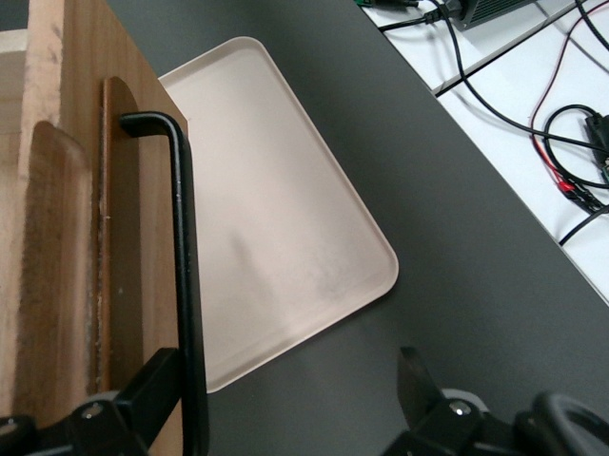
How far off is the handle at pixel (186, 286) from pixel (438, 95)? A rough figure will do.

17 inches

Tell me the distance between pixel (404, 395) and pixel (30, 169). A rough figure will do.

6 inches

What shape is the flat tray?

It is a rectangle with rounded corners.

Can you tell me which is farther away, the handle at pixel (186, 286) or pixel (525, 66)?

pixel (525, 66)

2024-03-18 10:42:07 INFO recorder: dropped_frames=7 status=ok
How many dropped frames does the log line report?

7 frames

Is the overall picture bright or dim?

Dim

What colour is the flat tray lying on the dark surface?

Pale pinkish beige

